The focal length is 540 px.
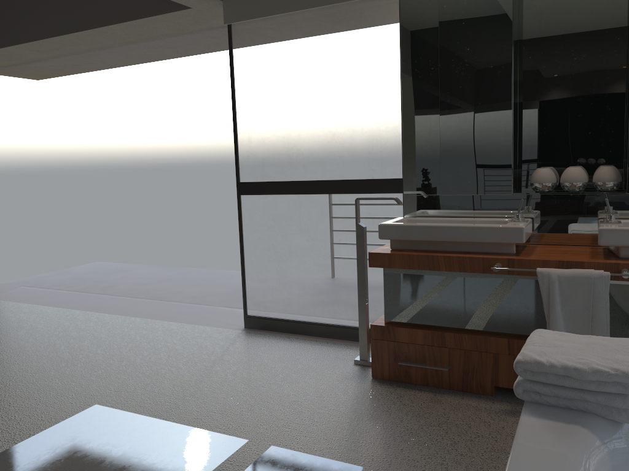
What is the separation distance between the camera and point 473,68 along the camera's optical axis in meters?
3.00

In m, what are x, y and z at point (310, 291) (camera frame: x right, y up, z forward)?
(-0.07, -1.10, 9.71)

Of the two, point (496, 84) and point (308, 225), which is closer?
point (496, 84)

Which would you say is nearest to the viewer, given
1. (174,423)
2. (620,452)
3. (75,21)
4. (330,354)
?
(620,452)

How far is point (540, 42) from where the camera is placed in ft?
9.98

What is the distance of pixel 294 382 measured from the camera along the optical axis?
9.81 feet

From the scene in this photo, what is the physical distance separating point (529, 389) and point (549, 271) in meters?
1.08

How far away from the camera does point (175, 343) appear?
3760mm

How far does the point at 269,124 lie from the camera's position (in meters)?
6.57

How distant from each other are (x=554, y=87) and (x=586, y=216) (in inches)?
29.7

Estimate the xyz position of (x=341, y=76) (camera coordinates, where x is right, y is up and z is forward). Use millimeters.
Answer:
(305, 1759, 6222)

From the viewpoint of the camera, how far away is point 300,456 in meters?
2.23

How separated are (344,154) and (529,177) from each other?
319 cm

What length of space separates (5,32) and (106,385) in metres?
3.45

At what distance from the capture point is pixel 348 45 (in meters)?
5.99

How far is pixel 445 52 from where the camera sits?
3.05 m

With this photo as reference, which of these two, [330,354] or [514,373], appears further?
[330,354]

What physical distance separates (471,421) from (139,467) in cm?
145

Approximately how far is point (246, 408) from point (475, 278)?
4.30 ft

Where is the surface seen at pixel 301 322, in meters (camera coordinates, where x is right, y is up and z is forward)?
(-0.09, -0.65, 3.82)

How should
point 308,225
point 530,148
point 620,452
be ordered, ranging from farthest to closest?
point 308,225, point 530,148, point 620,452

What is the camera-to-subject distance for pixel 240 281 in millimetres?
5695

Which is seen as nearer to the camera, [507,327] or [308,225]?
[507,327]
